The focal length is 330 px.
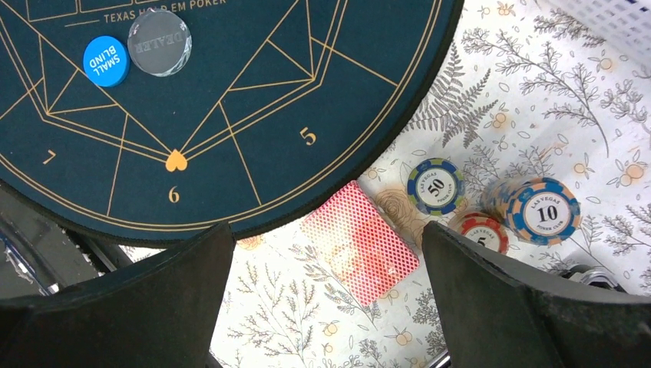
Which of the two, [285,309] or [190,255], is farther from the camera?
[285,309]

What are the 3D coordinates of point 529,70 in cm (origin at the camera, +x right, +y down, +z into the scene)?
(17.4, -10.2, 28.5)

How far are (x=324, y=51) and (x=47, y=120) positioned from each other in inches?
11.95

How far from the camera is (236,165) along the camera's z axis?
32.1cm

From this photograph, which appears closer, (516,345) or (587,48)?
(516,345)

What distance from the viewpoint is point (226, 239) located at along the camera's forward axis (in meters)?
0.140

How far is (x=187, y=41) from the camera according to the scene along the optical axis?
321mm

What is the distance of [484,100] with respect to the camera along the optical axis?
0.955ft

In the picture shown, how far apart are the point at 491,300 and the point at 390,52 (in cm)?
26.0

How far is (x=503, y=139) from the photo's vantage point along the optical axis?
0.951 feet

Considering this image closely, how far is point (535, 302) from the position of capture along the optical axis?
6.7 cm

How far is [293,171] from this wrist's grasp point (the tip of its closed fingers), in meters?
0.171

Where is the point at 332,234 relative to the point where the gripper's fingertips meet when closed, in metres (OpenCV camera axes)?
(0.004, 0.023, 0.145)

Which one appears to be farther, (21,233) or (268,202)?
(21,233)

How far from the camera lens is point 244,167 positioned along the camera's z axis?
12.62 inches

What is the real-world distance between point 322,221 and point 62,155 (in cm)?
29.0

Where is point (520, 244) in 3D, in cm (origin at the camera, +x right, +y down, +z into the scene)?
(16.9, 5.0, 29.1)

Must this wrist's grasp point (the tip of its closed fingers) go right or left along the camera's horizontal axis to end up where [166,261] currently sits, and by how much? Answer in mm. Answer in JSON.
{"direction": "left", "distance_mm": 46}

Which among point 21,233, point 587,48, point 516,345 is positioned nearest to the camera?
point 516,345

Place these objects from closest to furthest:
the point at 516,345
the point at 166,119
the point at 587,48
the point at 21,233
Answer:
the point at 516,345, the point at 587,48, the point at 166,119, the point at 21,233

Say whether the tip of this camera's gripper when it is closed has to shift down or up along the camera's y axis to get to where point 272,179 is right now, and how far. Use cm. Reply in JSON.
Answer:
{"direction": "up", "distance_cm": 2.7}

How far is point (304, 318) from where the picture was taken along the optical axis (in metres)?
0.322

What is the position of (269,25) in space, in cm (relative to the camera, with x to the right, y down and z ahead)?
(-5.6, -15.3, 31.2)

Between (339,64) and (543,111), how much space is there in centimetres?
18.3

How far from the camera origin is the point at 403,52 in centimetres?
29.6

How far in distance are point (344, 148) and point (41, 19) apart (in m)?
0.350

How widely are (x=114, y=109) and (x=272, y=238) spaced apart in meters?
0.211
